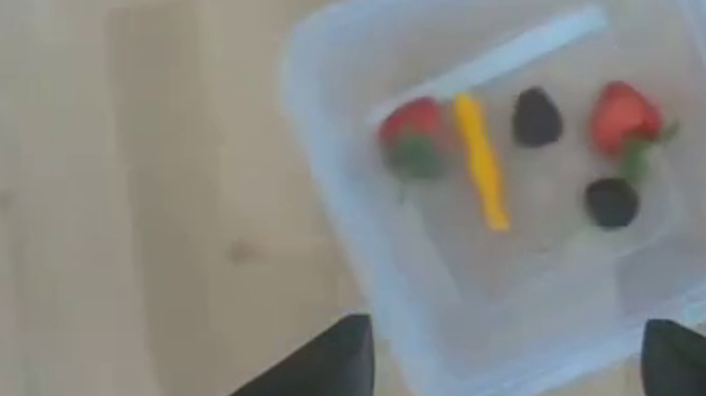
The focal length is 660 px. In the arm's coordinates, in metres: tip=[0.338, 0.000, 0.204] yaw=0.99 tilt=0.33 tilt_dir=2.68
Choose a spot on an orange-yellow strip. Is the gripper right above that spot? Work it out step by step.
Orange-yellow strip: pixel (480, 162)
Spot straight below the gripper: (495, 275)
Error right in the picture ≈ -0.008 m
Error up in the picture ≈ 0.056 m
Picture right, in the arm's axes = (cos(yaw), sin(yaw)) = (cos(0.99), sin(0.99)) = (0.549, 0.836)
Picture up, in the arm's axes = (-sin(yaw), cos(yaw)) = (-0.836, 0.549)
Move = error right · picture right + error up · picture up = -0.008 · (0.549, 0.836) + 0.056 · (-0.836, 0.549) = (-0.051, 0.024) m
Target = tip + move = (0.338, 0.000) + (-0.051, 0.024) = (0.287, 0.024) m
Length of the move = √((-0.051)² + 0.024²) = 0.056 m
Lined up (within 0.02 m)? 0.056 ≥ 0.02, so no
